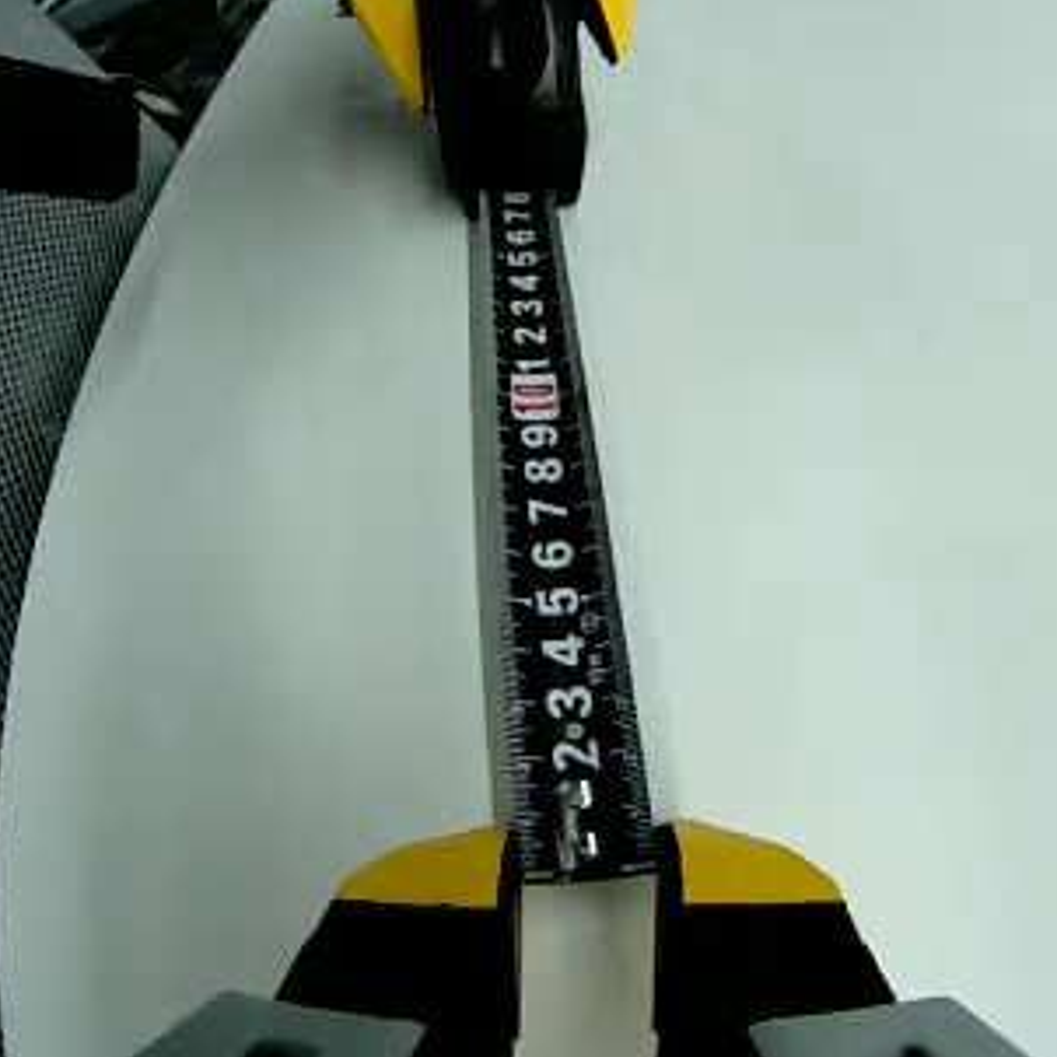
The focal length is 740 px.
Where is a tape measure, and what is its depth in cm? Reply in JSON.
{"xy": [575, 782], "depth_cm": 11.8}
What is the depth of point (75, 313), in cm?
22.0
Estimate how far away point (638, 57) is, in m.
0.267
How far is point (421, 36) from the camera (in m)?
0.217
